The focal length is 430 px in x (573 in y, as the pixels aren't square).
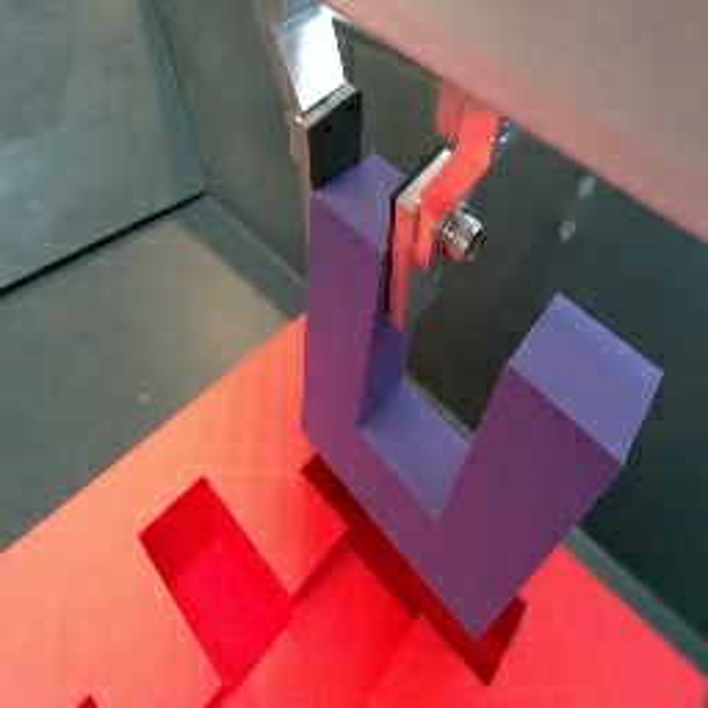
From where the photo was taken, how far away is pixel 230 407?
227 mm

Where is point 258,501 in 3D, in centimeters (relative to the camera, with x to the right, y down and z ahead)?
(-4.0, 5.1, 19.8)

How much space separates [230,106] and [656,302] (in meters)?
0.348

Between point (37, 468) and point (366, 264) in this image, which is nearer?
point (366, 264)

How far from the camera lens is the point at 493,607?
0.492 feet

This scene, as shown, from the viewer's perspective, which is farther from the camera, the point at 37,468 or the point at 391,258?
the point at 37,468

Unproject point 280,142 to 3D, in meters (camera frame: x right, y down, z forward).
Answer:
(-0.054, -0.132, 0.357)

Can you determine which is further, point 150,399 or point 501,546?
point 150,399

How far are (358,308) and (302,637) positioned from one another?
0.107 metres

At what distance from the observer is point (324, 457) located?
0.198 metres

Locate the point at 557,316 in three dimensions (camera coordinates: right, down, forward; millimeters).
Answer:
(58, -8, 118)

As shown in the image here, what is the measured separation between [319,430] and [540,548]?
98 millimetres

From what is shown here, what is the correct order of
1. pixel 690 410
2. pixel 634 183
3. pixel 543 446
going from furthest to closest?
1. pixel 690 410
2. pixel 543 446
3. pixel 634 183

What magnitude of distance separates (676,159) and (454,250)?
5.7 centimetres

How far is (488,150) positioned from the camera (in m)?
0.096

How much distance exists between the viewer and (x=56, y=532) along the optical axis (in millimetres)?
183

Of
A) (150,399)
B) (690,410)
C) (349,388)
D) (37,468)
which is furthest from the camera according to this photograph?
(150,399)

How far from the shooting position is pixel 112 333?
0.323m

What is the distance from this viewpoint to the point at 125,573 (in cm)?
17.6

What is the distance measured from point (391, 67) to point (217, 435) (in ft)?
0.684

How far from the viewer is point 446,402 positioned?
305mm

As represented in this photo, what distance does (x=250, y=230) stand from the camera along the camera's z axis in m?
0.406

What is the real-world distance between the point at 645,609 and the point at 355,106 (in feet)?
0.838
